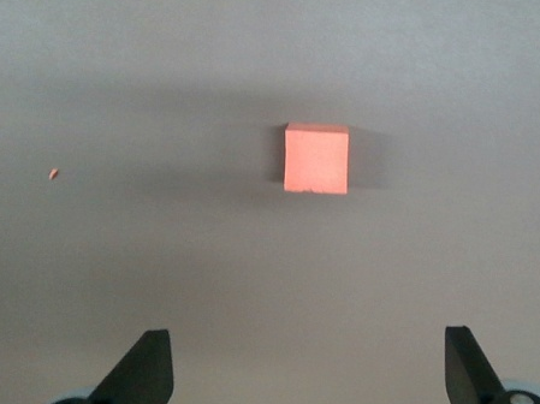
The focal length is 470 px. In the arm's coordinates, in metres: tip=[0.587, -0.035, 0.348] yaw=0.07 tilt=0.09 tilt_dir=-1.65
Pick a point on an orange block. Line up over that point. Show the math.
Orange block: at (316, 147)
Spot straight below the gripper: (329, 164)
Gap right in the picture ~ -0.012 m
Gap up in the picture ~ 0.018 m
Picture right, in the arm's axes = (cos(yaw), sin(yaw)) = (cos(0.07), sin(0.07)) = (0.998, 0.070)
Picture up, in the arm's axes = (-sin(yaw), cos(yaw)) = (-0.070, 0.998)
Move = gap right * picture right + gap up * picture up = -0.012 * (0.998, 0.070) + 0.018 * (-0.070, 0.998) = (-0.013, 0.017) m
Goal = tip + move = (0.587, -0.035) + (-0.013, 0.017) = (0.574, -0.018) m
Distance to move = sqrt((-0.013)**2 + 0.017**2) = 0.021 m
Lined up before moving (within 0.02 m)? 0.021 >= 0.02, so no
